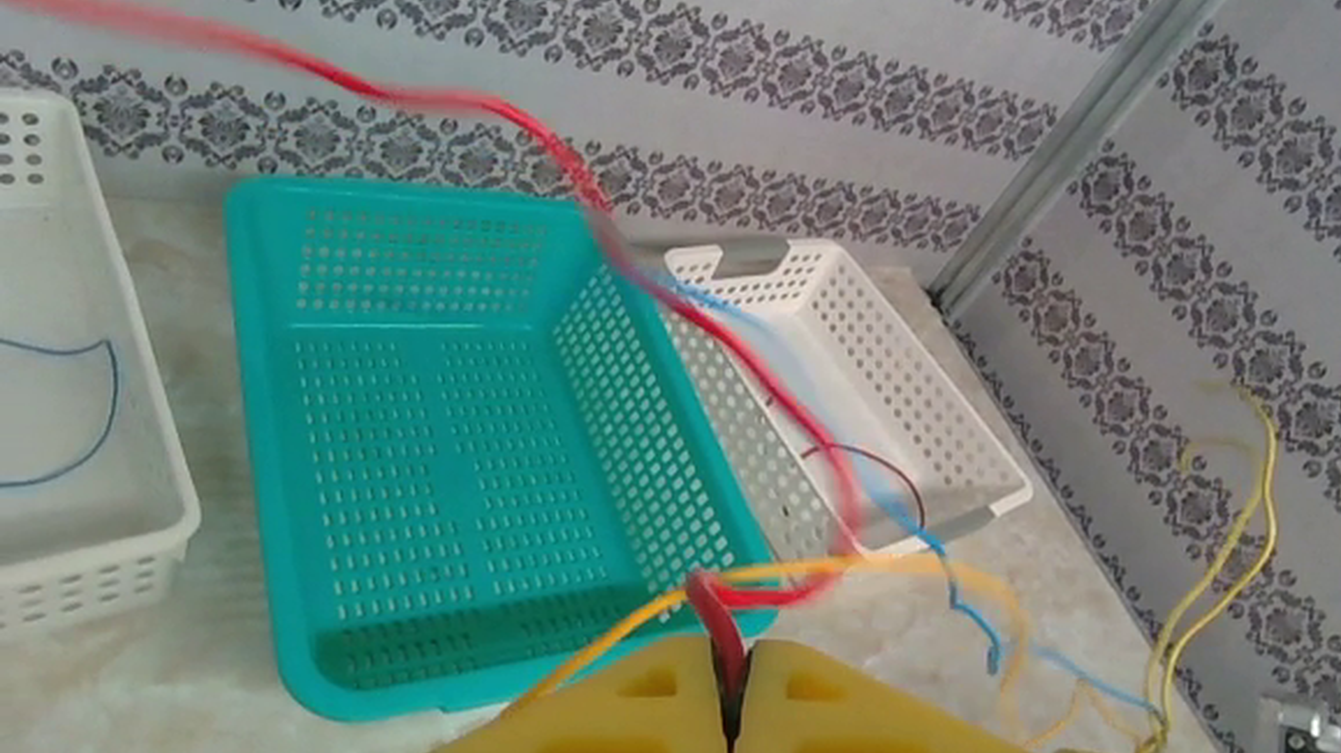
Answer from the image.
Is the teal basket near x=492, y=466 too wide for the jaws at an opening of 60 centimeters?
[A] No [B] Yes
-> A
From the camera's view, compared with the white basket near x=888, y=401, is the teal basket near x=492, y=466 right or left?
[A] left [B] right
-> A
